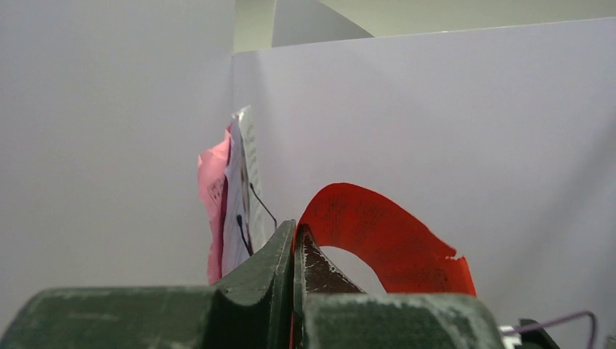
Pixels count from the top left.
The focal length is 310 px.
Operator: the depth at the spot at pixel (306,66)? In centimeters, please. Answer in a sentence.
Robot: The range from the camera to the spot at pixel (306,66) is 85.2 cm.
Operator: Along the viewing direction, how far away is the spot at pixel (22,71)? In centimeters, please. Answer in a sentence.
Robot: The range from the camera to the spot at pixel (22,71) is 56.1 cm.
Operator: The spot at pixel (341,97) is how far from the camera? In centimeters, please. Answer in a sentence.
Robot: The camera is separated from the spot at pixel (341,97) by 81.8 cm.
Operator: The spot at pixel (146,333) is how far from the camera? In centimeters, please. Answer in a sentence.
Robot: The camera is separated from the spot at pixel (146,333) by 3.0 cm.
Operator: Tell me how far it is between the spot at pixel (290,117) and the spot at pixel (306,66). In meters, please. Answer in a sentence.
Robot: The spot at pixel (306,66) lies at a distance from the spot at pixel (290,117) of about 0.146 m.
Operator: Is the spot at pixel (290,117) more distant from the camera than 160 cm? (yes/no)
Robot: No
